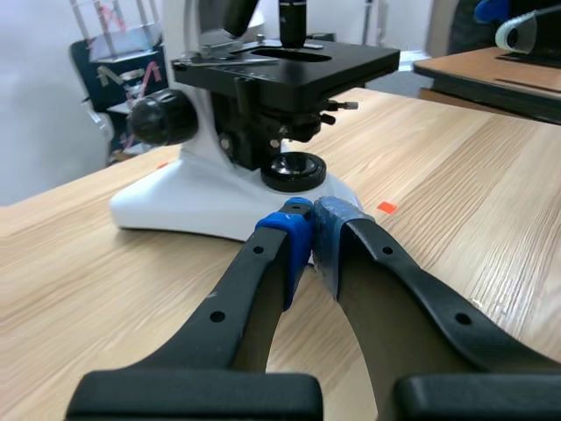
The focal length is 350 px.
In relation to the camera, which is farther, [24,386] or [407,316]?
[24,386]

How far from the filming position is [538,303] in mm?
298

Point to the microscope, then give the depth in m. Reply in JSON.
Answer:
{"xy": [254, 132], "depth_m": 0.328}

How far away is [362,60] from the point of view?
0.26m

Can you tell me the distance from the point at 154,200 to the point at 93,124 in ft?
3.81

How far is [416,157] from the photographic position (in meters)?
0.53

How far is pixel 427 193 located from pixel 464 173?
0.09 metres

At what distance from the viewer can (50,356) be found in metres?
0.27

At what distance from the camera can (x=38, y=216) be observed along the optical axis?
43.6cm

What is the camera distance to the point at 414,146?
22.15 inches

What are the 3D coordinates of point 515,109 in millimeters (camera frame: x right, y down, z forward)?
(543, -252, 798)

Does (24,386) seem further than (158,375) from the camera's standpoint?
Yes

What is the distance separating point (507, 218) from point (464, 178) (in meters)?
0.10

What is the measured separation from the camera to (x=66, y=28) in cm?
111.1

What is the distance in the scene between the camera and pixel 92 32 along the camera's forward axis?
109.6 cm

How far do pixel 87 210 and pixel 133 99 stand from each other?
946 mm

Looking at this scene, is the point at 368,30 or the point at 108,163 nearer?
the point at 108,163

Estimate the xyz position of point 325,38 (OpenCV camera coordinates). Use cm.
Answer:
(27.1, -115.2, 220.8)
